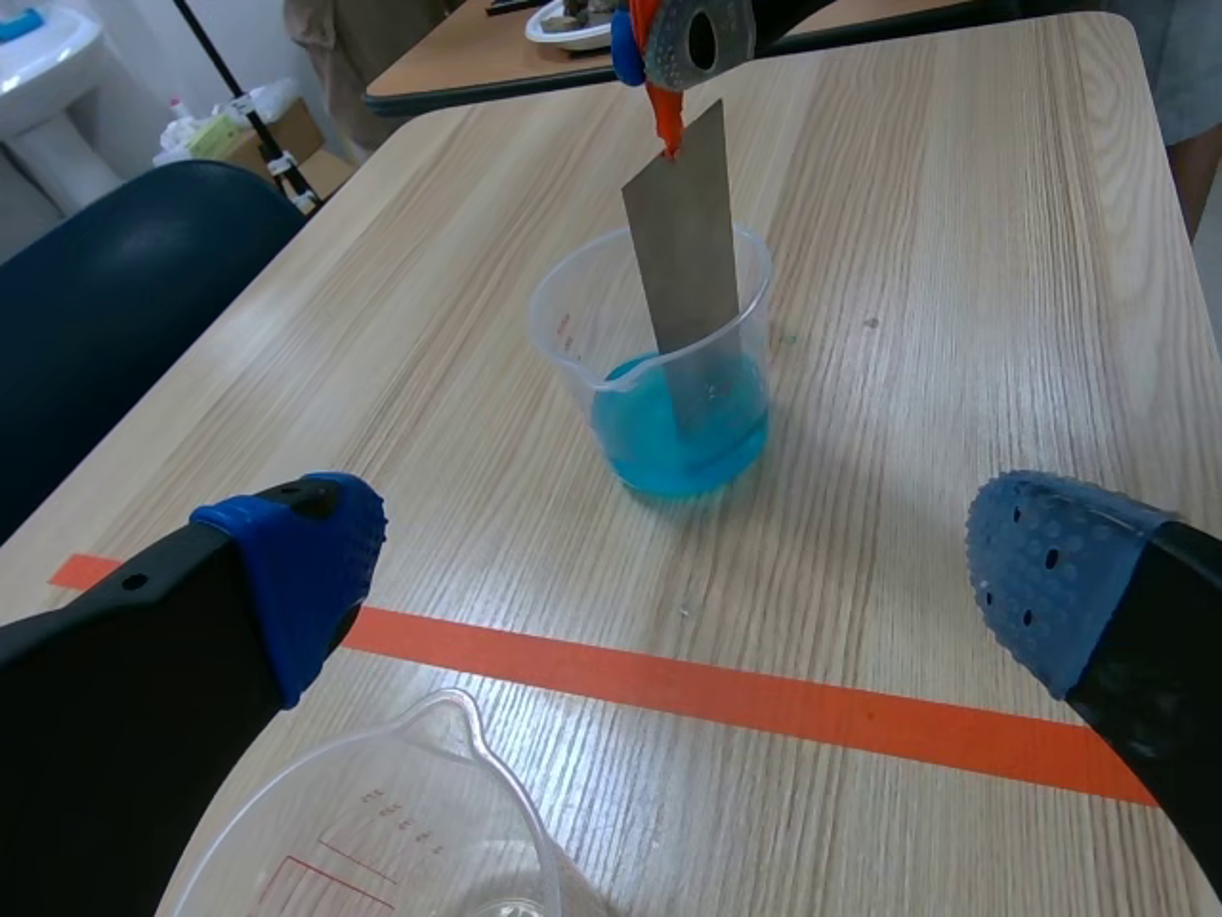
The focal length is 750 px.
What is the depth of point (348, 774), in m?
0.188
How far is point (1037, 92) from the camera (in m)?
0.458
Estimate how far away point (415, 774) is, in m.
0.194
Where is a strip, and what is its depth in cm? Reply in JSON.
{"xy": [1028, 749], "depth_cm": 22.2}
